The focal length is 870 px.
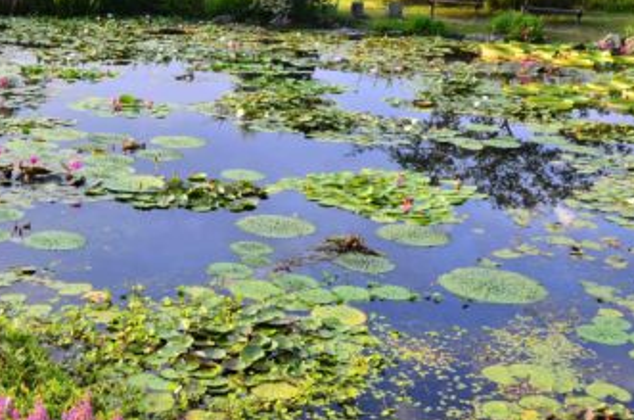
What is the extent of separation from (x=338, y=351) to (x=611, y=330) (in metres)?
1.64

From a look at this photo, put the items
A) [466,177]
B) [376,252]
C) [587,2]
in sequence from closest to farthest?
[376,252] → [466,177] → [587,2]

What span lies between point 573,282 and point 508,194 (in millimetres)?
1975

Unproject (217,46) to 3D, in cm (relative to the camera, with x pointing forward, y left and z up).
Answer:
(1490, 172, 280)

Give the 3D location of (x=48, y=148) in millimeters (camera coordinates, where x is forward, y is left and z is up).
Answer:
(7943, 2511, 576)

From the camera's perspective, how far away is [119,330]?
181 inches

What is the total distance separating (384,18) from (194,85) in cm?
878

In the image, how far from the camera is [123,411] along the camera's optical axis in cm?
376

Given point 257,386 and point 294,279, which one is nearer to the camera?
point 257,386

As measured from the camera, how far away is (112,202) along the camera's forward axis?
6.69m

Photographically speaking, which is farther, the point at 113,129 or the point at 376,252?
the point at 113,129

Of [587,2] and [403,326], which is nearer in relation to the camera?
[403,326]

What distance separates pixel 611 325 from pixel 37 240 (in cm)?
360

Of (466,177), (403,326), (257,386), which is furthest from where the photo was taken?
(466,177)

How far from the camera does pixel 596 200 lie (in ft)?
25.4

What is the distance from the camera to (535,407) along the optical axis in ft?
14.1

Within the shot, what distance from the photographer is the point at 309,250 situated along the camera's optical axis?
19.9 feet

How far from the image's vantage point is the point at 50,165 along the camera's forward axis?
741 cm

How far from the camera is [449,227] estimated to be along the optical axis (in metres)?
6.79

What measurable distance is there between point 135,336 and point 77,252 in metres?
1.33

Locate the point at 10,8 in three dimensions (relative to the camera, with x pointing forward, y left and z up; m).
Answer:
(17.55, 6.39, 4.21)

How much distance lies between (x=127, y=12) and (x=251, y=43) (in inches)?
180

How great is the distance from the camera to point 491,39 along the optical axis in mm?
17927
